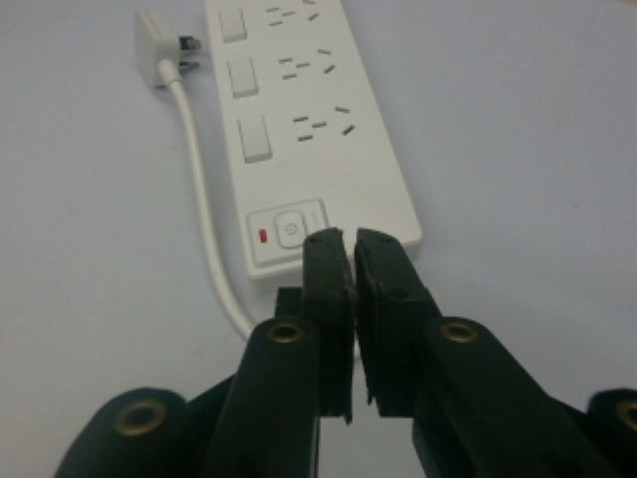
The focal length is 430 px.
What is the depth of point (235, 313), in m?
0.211
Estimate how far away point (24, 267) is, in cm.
23.4
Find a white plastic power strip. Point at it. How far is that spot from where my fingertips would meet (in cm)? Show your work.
Where the fingertips would meet: at (344, 263), depth: about 11.2 cm
White plastic power strip: at (317, 180), depth: about 21.7 cm
Ahead = object depth - fingertip depth = 21.7 - 11.2 = 10.5 cm
Right of the fingertips: about -0.5 cm
Down from the fingertips: about -3.6 cm
Straight-line distance = sqrt(ahead^2 + right^2 + down^2) = sqrt(10.5^2 + (-0.5)^2 + (-3.6)^2) = 11.1 cm
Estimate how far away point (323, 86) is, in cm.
24.1
